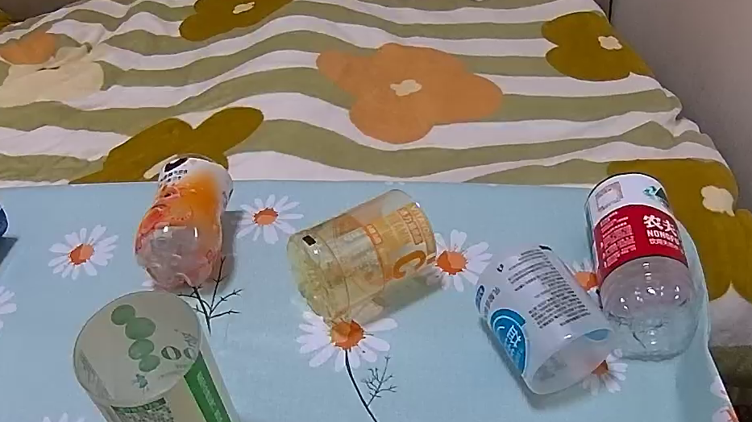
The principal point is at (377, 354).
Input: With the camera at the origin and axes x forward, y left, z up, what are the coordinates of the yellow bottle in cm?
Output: (36.4, -0.1, 3.0)
